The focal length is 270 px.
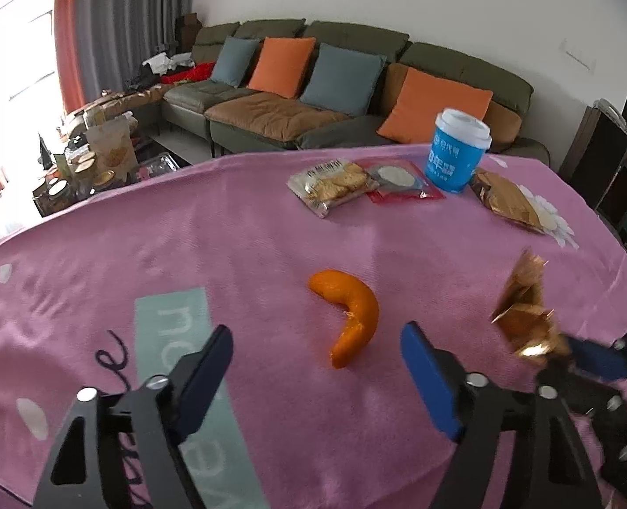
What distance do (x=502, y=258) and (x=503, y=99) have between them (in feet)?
3.986

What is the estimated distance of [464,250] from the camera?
191 mm

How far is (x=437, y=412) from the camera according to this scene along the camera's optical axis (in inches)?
2.82

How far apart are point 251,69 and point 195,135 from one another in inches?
24.58

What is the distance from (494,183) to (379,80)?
1.205 meters

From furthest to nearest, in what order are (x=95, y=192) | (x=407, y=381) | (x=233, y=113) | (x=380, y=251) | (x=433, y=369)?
1. (x=233, y=113)
2. (x=95, y=192)
3. (x=380, y=251)
4. (x=407, y=381)
5. (x=433, y=369)

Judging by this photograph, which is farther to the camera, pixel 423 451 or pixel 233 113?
pixel 233 113

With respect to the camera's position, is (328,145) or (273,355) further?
(328,145)

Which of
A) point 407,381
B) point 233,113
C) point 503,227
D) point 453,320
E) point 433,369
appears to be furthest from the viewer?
point 233,113

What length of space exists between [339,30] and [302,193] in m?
1.645

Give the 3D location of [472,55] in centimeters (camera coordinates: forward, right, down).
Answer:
(95.2, 84.9, -106.8)

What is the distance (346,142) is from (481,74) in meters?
0.802

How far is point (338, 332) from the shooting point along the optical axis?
0.460 ft

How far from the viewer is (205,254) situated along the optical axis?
0.167 metres

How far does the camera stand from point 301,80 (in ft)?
4.370

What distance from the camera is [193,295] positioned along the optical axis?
0.479 feet

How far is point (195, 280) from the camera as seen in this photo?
153 millimetres

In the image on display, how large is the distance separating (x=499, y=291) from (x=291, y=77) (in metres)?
1.601

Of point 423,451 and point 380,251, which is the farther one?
point 380,251

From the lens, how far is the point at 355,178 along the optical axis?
221 millimetres

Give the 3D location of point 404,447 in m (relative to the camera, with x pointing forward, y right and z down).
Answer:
(0.099, 0.043, 0.092)

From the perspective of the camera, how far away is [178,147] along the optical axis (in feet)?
5.163

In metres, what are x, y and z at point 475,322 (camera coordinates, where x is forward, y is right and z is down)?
(0.148, 0.104, 0.044)
